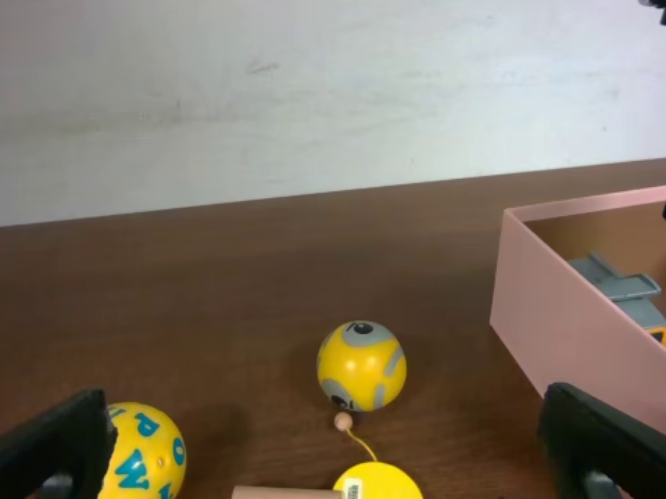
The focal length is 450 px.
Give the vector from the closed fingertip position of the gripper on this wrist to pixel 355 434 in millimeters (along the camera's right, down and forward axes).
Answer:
(16, 83, 189)

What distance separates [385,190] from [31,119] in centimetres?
45.6

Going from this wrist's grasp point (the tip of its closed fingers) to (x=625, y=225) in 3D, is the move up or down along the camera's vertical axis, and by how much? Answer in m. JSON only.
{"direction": "up", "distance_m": 0.051}

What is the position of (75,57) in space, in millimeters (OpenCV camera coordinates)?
(-302, -225, 522)

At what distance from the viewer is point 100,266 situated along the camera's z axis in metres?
0.499

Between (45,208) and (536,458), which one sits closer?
(536,458)

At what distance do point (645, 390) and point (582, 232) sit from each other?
14.1 cm

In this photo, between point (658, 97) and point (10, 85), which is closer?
point (10, 85)

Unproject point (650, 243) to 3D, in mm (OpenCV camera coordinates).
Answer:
(234, -5, 330)

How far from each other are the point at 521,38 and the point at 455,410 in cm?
46.5

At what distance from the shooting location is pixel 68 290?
0.465 m

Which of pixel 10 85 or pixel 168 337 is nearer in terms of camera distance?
pixel 168 337

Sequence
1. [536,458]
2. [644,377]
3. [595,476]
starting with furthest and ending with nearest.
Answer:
[536,458] > [644,377] > [595,476]

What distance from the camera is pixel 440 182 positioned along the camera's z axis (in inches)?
24.42

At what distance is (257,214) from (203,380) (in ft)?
0.934

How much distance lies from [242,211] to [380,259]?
224 millimetres

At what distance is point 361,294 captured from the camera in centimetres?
41.2

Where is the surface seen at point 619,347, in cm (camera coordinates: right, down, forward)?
(13.7, 4.7, 21.4)

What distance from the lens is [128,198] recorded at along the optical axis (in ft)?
2.000

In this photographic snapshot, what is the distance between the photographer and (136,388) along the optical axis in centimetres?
33.4

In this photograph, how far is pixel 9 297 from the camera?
1.516ft

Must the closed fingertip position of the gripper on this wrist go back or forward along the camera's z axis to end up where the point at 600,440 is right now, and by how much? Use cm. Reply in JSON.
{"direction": "back", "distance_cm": 1.9}

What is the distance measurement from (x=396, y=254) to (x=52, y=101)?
1.492 ft

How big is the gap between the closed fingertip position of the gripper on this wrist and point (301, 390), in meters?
0.236

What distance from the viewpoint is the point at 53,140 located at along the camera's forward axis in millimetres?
566

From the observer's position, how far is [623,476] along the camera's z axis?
0.230ft

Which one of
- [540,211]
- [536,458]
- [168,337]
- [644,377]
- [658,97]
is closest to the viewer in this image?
[644,377]
